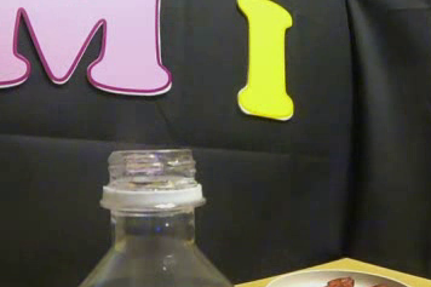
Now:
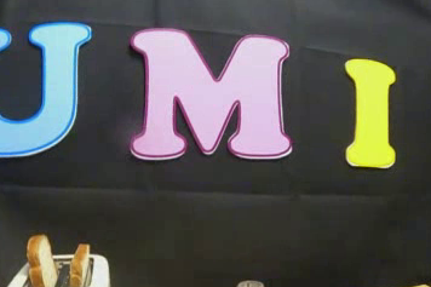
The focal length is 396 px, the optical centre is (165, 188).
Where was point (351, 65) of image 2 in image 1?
[244, 1]
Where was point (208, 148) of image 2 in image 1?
[60, 76]
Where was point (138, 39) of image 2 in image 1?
out of view
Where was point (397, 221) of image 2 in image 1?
[299, 185]
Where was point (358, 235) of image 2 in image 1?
[256, 202]
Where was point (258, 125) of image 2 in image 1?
[128, 52]
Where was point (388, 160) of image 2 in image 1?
[285, 111]
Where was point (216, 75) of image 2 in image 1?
out of view
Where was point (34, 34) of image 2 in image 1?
out of view
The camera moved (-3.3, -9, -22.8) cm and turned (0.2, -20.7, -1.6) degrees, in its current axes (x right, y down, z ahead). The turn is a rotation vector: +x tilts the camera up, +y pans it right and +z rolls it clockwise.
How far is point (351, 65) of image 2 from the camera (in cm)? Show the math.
Same point in image 1: (244, 1)
Lens distortion: too large to triangulate
Depth by eye ≈ 85.4 cm
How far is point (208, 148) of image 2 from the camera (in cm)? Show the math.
Same point in image 1: (60, 76)
Lens distortion: too large to triangulate
Depth by eye ≈ 77.4 cm
